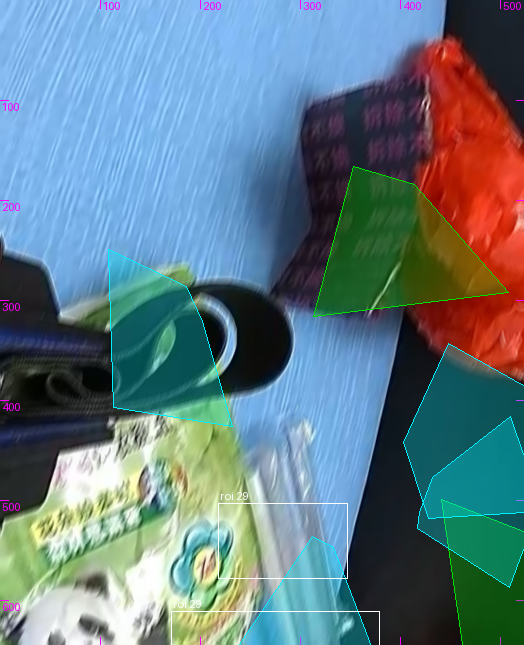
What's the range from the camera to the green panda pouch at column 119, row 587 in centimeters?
13.7 centimeters
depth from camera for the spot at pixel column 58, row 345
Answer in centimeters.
9.5 centimeters
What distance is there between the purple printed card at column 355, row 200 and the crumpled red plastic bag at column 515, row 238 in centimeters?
6.0 centimeters
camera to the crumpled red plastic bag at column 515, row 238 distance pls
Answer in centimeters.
13.2 centimeters
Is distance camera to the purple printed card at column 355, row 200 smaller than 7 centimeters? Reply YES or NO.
NO
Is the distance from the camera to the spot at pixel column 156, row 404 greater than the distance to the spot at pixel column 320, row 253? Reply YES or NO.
NO
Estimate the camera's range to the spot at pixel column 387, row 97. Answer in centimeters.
16.5 centimeters
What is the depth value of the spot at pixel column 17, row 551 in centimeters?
12.4 centimeters
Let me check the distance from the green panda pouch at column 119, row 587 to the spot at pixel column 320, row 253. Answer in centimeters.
11.6 centimeters
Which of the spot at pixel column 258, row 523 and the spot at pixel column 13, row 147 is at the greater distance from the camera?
The spot at pixel column 258, row 523
